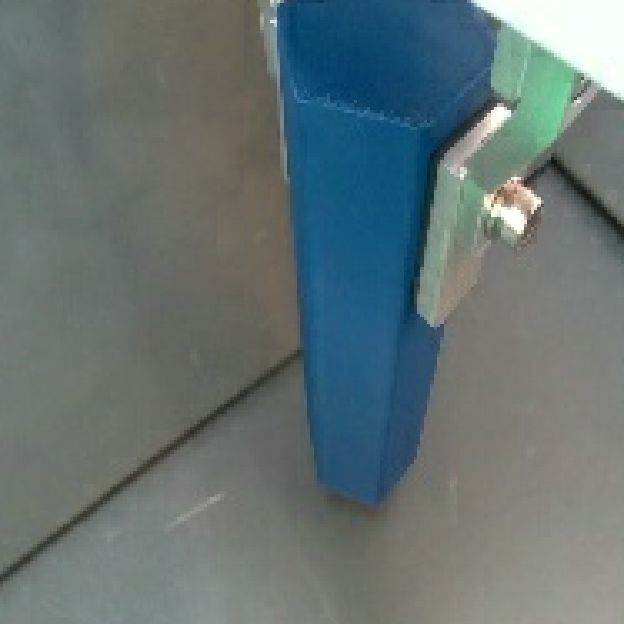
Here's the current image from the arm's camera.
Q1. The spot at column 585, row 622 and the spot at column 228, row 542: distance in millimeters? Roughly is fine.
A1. roughly 164 millimetres

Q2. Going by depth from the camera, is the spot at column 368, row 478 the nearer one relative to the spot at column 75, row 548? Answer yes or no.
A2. yes

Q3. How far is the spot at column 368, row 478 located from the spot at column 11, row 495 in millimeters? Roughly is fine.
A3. roughly 155 millimetres

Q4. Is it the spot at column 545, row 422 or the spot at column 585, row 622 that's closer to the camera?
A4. the spot at column 585, row 622

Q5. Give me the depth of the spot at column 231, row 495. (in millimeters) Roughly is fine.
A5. roughly 253 millimetres

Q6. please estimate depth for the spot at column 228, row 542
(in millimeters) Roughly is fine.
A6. roughly 244 millimetres

